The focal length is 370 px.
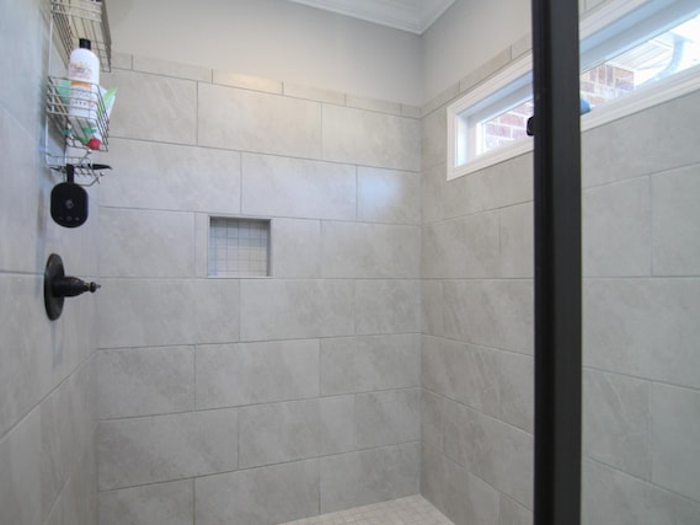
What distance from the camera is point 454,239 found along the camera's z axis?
1913mm

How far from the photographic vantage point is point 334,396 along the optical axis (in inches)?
77.1

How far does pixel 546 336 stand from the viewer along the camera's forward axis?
0.47m

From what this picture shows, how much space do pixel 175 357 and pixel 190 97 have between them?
1.20m

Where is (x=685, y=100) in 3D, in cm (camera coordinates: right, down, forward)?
(82, -39, 91)

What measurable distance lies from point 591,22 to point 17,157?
1084 millimetres

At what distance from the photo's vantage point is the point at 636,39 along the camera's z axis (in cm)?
100

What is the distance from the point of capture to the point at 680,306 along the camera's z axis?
939mm

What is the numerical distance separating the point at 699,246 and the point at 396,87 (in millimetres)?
1720

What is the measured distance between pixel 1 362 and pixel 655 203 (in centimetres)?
149

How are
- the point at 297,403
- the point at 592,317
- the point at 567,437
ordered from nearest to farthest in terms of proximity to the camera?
the point at 567,437 < the point at 592,317 < the point at 297,403

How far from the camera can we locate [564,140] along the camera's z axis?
47 centimetres

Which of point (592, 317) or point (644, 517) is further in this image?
point (644, 517)

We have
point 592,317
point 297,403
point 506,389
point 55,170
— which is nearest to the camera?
point 592,317

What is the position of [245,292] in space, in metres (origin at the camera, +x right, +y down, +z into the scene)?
(-0.51, 0.14, 1.80)

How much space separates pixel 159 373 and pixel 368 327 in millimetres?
1045

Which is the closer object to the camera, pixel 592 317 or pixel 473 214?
pixel 592 317

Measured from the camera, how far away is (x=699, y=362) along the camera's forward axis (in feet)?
2.89

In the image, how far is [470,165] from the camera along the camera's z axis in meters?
1.81

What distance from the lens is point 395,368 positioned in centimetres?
210

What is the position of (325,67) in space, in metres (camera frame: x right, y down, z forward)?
(-0.14, -1.06, 2.00)

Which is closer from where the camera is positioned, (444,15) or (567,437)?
(567,437)

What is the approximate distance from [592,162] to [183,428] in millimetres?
1821
